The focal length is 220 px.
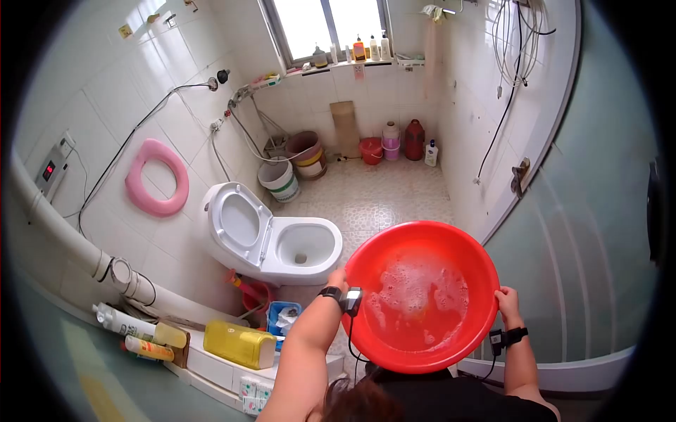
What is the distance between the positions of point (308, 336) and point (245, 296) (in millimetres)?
1229

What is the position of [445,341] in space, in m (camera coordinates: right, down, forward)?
(0.352, 0.416, 0.531)

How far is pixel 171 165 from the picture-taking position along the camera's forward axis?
0.841 m

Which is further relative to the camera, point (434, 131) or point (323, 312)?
point (434, 131)

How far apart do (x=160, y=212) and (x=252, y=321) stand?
3.468 ft

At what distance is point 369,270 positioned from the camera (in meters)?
0.706

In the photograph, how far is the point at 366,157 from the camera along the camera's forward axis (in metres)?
1.933

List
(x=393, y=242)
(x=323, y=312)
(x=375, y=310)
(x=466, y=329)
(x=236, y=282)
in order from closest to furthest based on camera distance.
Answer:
(x=323, y=312), (x=466, y=329), (x=375, y=310), (x=393, y=242), (x=236, y=282)

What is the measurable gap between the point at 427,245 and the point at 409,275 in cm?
12.5

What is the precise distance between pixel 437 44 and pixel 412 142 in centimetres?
90.8

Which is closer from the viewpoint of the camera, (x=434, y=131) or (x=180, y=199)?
(x=180, y=199)

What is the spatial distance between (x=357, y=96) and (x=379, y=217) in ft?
3.348

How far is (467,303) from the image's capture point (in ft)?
1.900

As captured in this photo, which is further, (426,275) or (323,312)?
(426,275)

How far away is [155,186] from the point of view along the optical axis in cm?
77.9

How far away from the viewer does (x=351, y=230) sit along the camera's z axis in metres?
1.643

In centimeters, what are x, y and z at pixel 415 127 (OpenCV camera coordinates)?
(68.1, -72.2, 166.1)

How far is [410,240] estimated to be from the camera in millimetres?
715

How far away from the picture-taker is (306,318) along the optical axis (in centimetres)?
36.3

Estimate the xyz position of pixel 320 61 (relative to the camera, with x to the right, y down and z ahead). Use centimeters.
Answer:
(-12.0, -119.6, 140.6)

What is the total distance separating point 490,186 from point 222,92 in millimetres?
1832

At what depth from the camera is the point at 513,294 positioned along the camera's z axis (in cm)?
38.6

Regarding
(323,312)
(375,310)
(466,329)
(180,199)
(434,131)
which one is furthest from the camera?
(434,131)
